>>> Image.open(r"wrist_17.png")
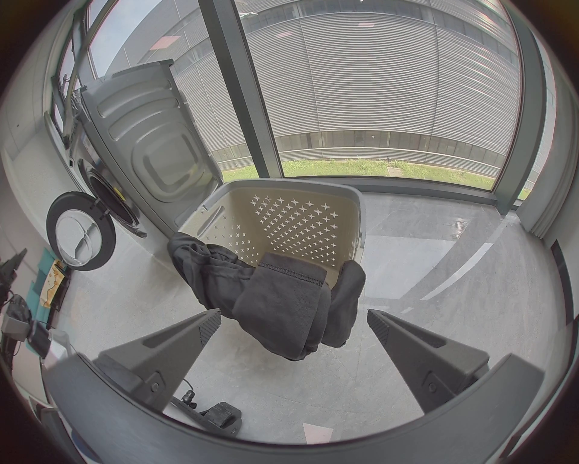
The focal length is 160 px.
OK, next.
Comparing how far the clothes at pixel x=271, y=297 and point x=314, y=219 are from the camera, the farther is point x=314, y=219.
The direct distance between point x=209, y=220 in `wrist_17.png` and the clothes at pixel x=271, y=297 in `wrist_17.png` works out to 33 cm.
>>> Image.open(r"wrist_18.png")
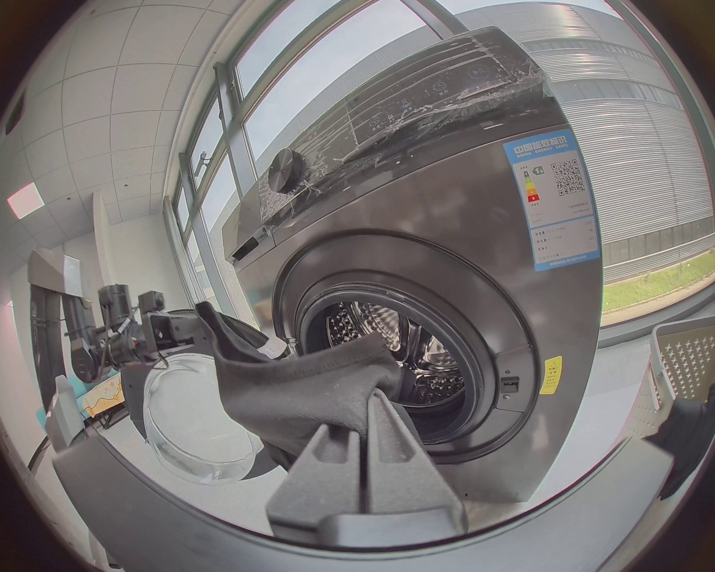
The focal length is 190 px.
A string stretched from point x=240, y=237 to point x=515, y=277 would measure 42 cm.
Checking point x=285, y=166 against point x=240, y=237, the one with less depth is point x=285, y=166.
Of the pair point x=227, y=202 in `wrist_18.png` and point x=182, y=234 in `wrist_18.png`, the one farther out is point x=182, y=234 in `wrist_18.png`.
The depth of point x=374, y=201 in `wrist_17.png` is 76 cm.
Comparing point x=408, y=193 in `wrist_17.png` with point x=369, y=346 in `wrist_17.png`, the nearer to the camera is point x=369, y=346 in `wrist_17.png`.
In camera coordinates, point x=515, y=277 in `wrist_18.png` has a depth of 14 cm.
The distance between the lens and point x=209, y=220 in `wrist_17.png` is 40 cm.
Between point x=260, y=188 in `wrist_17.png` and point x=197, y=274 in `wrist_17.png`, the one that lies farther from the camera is point x=260, y=188 in `wrist_17.png`.
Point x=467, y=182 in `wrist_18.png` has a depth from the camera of 14 cm.
